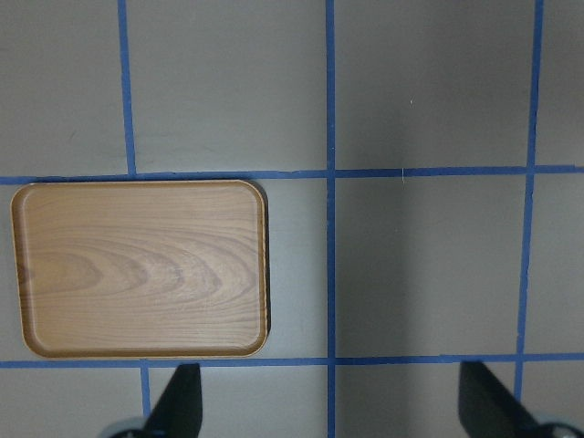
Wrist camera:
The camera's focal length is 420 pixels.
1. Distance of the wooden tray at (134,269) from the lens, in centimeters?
Roughly 52.7cm.
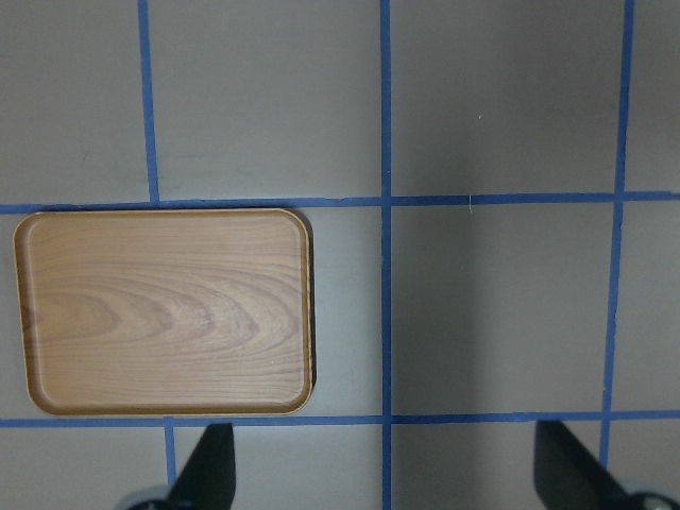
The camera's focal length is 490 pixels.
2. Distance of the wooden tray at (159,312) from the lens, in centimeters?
Roughly 52.8cm.
